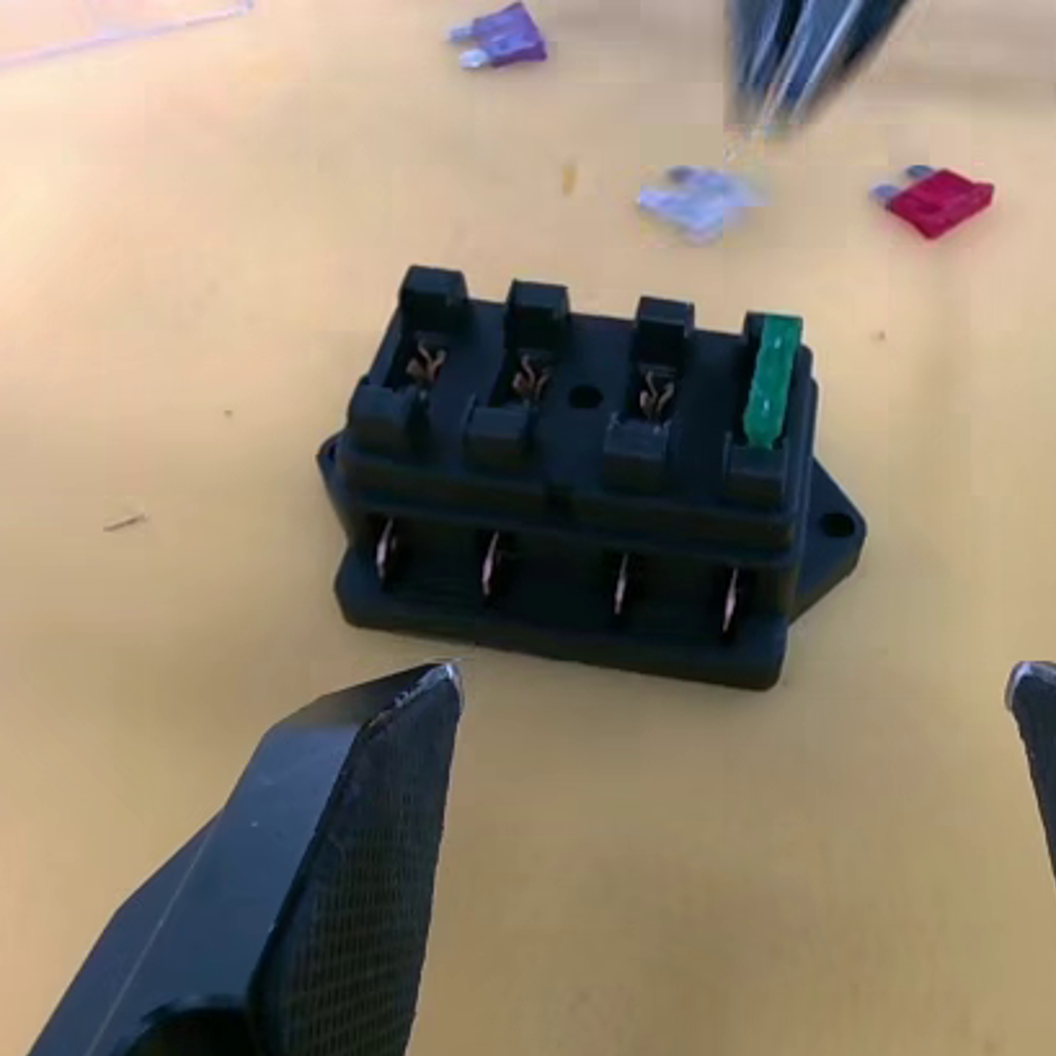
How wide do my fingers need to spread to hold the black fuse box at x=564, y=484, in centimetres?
around 5.0 cm
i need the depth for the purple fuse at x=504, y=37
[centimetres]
around 23.4 cm
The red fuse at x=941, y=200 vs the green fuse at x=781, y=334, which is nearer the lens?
the green fuse
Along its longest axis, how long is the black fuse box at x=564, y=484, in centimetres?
around 7.9 cm
